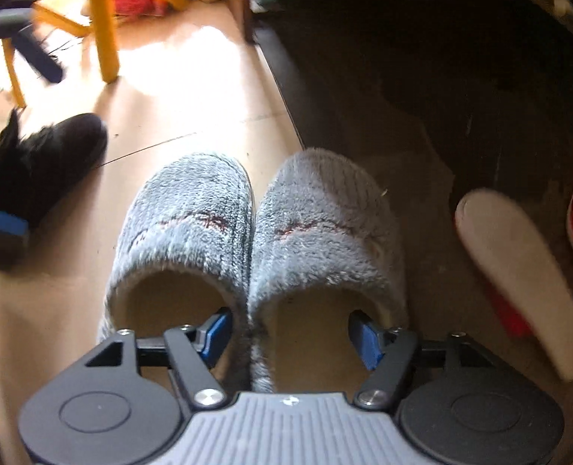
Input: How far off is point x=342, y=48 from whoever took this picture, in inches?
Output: around 14.1 inches
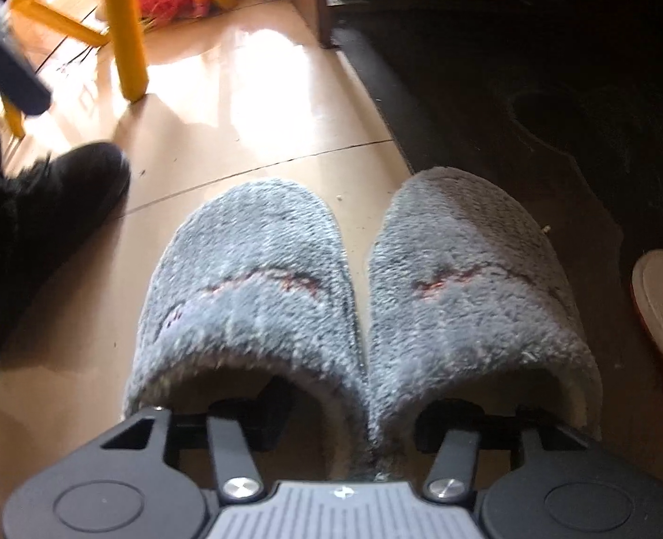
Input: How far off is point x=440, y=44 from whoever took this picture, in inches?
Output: around 11.8 inches
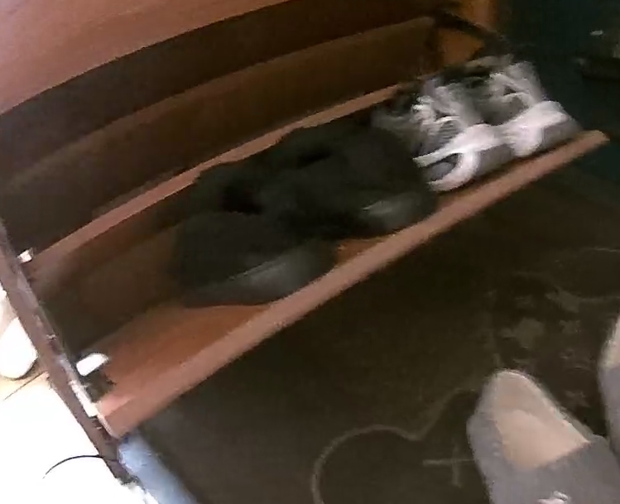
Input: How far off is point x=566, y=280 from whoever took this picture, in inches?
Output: around 29.9 inches
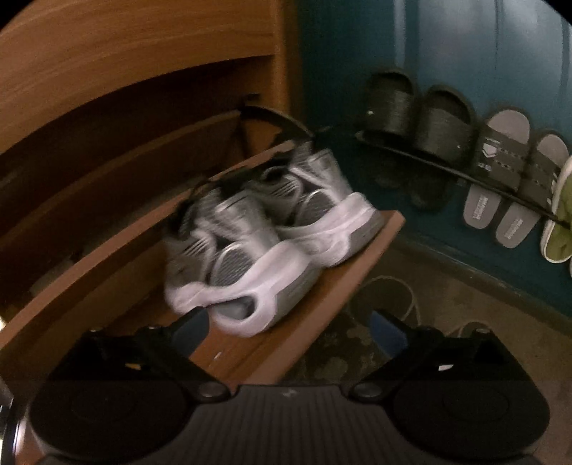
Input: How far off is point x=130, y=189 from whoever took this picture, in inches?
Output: around 12.1 inches
